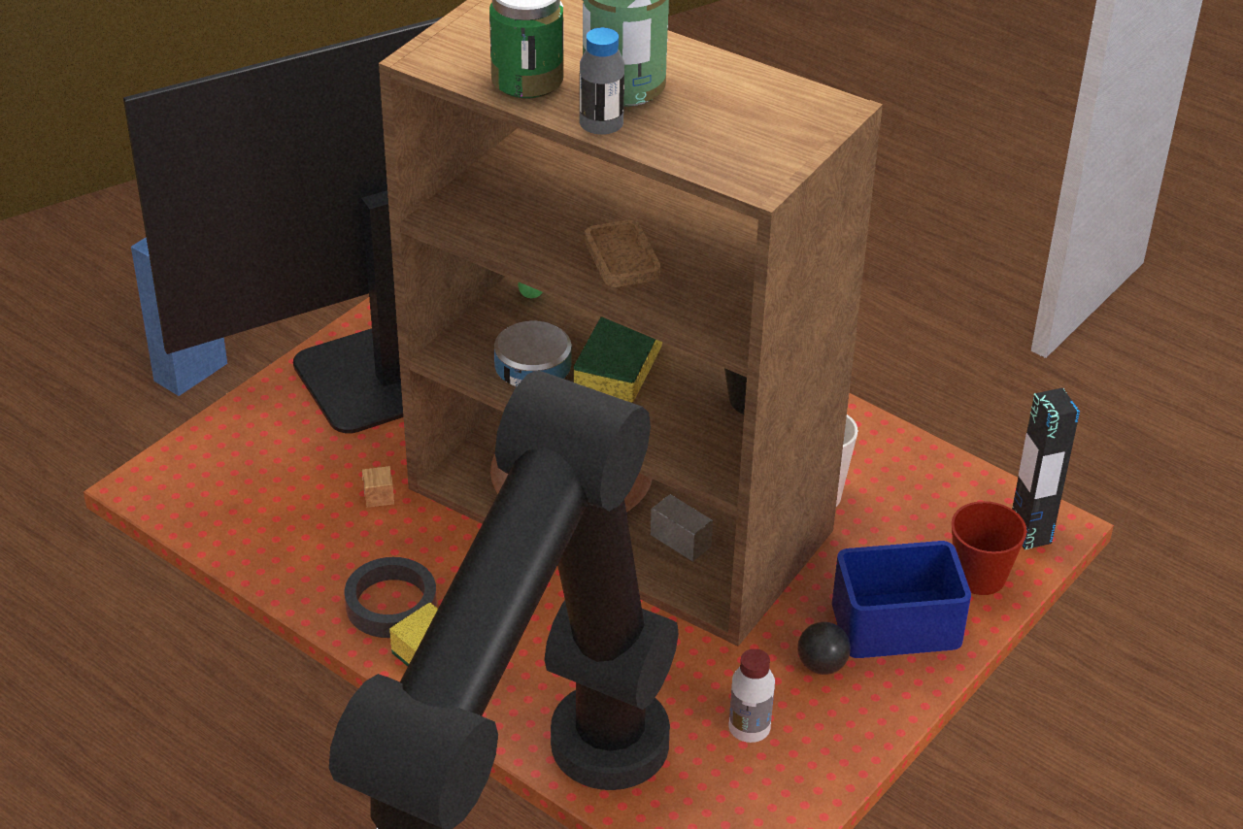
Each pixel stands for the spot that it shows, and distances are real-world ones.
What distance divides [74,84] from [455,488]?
6.950 ft

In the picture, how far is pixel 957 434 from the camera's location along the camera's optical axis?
3.864 m

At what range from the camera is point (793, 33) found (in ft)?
16.132

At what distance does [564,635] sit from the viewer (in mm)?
2057

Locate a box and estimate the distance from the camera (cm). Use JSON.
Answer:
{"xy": [1045, 464], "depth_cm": 233.0}

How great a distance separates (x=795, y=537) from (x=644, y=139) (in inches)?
21.37

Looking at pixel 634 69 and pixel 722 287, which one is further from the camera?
pixel 722 287

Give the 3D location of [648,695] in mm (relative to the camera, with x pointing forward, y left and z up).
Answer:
(2077, -26, -278)

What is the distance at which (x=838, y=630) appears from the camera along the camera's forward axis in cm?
224.5

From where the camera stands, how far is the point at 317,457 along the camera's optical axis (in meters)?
2.515

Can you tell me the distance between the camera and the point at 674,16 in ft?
16.299

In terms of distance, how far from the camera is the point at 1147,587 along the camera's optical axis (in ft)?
11.734

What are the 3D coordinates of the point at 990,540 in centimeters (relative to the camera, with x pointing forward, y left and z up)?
(238.5, -41.8, -14.3)

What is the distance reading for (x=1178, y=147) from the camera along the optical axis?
4.586 metres

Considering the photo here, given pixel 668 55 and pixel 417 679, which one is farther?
pixel 668 55

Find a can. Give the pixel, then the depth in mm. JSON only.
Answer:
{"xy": [531, 351], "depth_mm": 2298}

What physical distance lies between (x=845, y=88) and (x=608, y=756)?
9.417ft

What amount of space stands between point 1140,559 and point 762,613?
4.907 ft

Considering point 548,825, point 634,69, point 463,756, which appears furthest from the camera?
point 548,825
